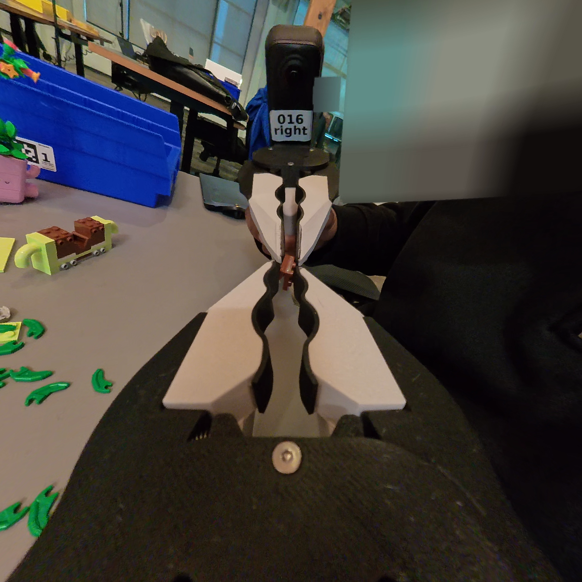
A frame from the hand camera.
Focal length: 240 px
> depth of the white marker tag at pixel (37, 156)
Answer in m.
0.293m
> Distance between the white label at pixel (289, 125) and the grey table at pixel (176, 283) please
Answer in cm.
19.5cm
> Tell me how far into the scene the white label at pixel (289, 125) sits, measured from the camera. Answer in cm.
23.1cm
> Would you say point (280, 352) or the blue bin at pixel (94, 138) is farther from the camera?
the blue bin at pixel (94, 138)
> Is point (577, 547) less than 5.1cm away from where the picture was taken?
no
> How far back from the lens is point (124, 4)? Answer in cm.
434.1cm
